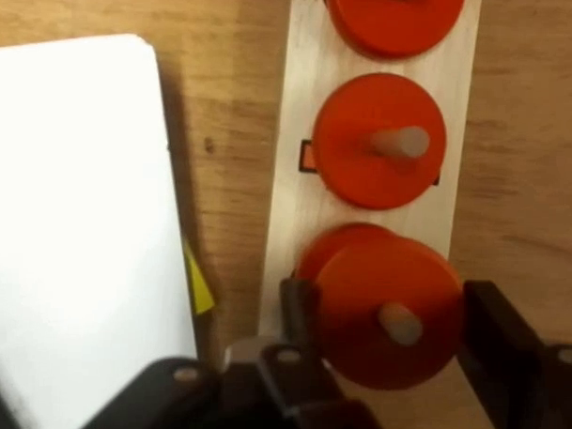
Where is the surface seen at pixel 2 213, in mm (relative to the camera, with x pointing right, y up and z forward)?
(-72, 0, 174)

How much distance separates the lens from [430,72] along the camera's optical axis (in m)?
0.20

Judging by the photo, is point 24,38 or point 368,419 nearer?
point 368,419

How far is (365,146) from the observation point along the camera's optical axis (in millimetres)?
186

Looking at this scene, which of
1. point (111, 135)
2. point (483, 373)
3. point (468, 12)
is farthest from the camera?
point (468, 12)

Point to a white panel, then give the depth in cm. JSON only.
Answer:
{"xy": [38, 175], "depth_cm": 17.4}

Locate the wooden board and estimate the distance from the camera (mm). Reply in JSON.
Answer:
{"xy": [305, 76], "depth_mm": 193}

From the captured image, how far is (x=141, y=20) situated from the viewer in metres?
0.20

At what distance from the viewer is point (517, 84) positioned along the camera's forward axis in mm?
212

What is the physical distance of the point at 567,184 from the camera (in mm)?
217

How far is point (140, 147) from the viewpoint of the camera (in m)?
0.18

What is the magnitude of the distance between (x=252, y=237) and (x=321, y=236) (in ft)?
0.08

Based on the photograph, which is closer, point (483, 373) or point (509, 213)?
point (483, 373)

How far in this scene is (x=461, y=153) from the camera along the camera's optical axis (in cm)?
21.1

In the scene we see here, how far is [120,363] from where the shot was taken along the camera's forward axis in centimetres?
18.2

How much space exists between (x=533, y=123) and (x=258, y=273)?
0.10 m

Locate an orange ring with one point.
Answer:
(376, 283)

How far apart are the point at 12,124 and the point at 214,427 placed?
0.327 ft

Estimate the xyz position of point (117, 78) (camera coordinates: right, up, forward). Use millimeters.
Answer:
(-42, 34, 173)

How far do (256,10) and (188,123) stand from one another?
38 mm
